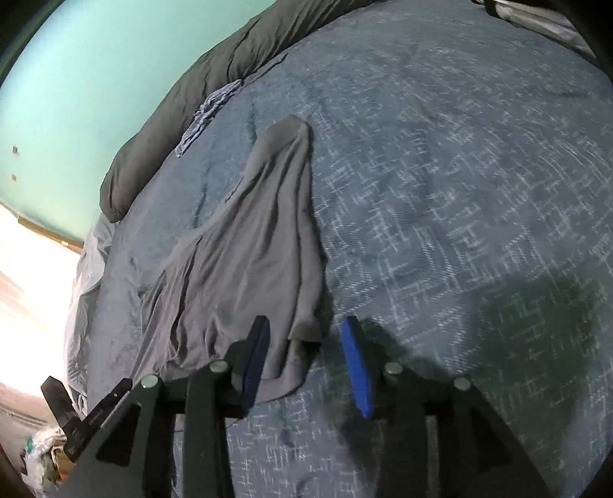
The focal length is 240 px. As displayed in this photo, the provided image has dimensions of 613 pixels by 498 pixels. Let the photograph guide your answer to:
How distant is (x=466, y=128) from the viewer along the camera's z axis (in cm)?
12.2

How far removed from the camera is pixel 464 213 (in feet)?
0.372

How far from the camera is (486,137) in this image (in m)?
0.110

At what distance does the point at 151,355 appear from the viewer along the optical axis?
0.858 ft

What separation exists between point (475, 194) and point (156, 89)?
4.280 ft

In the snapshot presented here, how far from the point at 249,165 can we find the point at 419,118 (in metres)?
0.177

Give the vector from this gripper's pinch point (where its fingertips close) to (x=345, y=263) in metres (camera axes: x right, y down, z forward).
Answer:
(0.023, -0.038, 0.020)

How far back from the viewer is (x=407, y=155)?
0.149 m

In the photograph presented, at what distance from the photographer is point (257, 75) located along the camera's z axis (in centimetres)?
53.1

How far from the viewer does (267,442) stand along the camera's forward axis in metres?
0.126

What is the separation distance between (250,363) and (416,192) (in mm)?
137

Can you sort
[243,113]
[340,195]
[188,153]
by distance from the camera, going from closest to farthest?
[340,195] → [243,113] → [188,153]

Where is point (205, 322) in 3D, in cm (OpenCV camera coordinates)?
(-9.7, 5.5, 20.9)

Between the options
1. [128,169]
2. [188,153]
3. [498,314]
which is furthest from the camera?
[128,169]

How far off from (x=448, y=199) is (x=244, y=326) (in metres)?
0.170

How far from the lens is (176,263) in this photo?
0.923ft

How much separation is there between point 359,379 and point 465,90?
236mm

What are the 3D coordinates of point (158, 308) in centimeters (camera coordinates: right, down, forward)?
(-20.7, 6.1, 28.0)

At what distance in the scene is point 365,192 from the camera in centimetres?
15.9

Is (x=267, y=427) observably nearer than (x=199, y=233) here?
Yes

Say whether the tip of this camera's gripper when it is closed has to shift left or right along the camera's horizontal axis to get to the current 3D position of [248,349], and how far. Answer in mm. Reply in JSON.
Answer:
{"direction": "left", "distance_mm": 24}

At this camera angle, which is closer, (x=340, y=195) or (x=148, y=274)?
(x=340, y=195)

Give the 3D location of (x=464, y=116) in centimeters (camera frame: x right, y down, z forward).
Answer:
(12.2, -11.4, 12.5)

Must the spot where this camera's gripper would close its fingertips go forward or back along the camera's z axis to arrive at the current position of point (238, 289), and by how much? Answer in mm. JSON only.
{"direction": "forward", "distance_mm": 66}

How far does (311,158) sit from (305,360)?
0.172 metres

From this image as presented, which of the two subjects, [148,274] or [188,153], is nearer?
[148,274]

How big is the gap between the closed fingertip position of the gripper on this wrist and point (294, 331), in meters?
0.022
